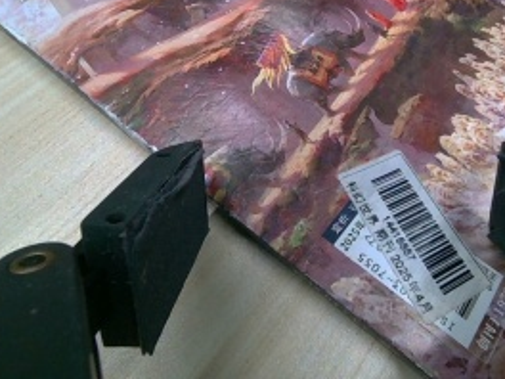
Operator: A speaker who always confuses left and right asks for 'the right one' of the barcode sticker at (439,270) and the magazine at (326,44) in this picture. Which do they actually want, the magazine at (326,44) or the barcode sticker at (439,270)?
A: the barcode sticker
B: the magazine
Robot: B
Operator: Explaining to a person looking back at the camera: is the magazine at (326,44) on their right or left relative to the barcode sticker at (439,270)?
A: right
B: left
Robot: A
